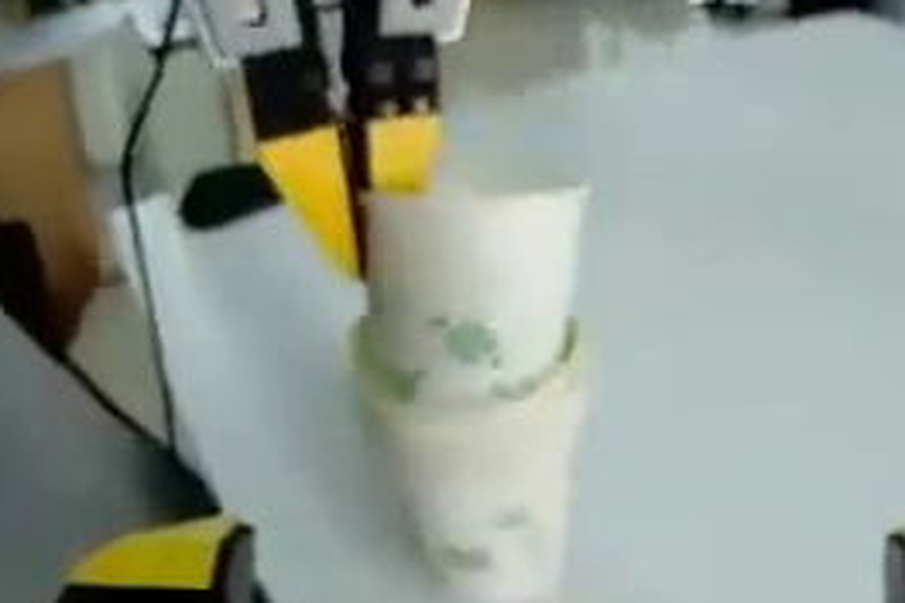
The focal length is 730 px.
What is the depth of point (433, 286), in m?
0.18
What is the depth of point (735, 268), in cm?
44.7
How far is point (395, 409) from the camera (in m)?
0.19
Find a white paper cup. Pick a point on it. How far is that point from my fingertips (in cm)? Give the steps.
Where the fingertips would meet: at (623, 513), depth ≈ 12.8 cm
White paper cup: at (481, 471), depth ≈ 19.8 cm
Ahead = object depth - fingertip depth = 19.8 - 12.8 = 7.0 cm
Right of the fingertips ≈ -3.4 cm
Down from the fingertips ≈ 1.7 cm
Total distance = √(ahead² + right² + down²) = √(7.0² + (-3.4)² + 1.7²) = 8.0 cm
